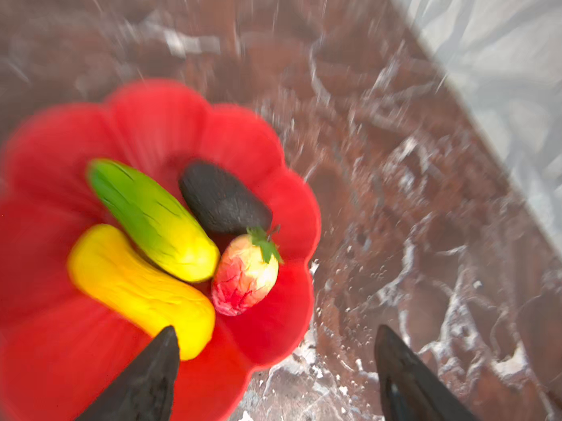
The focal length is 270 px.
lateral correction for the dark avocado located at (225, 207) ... left by 4 centimetres
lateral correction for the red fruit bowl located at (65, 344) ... left by 14 centimetres
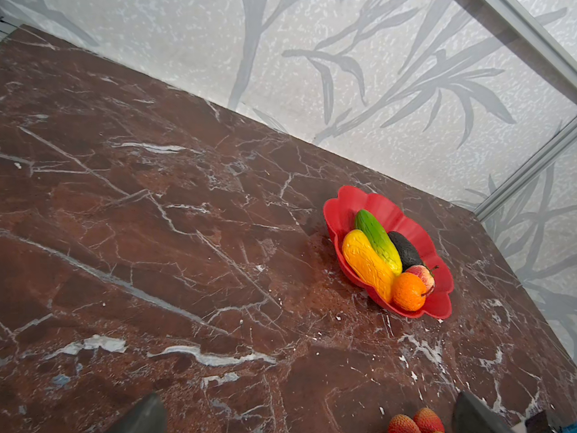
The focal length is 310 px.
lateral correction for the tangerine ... right by 14 centimetres
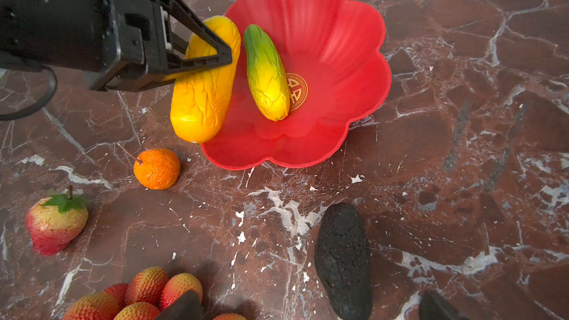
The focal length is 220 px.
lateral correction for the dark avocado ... right by 3 centimetres
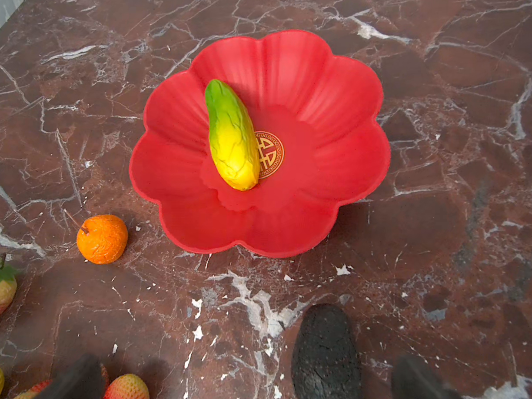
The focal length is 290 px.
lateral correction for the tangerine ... left by 14 centimetres
